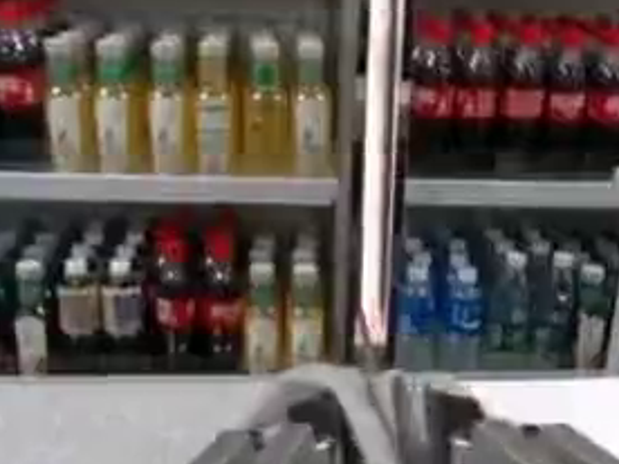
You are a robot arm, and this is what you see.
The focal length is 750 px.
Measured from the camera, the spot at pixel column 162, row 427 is 37 cm away.
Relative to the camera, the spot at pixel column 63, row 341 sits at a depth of 121 cm.
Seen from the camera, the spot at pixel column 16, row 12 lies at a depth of 111 cm.
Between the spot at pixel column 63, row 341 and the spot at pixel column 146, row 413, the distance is 89 cm.
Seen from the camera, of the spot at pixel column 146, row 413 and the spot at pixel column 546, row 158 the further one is the spot at pixel column 546, row 158.
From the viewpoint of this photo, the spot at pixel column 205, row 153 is 113 cm away.
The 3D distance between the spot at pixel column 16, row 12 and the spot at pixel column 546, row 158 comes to 82 cm.
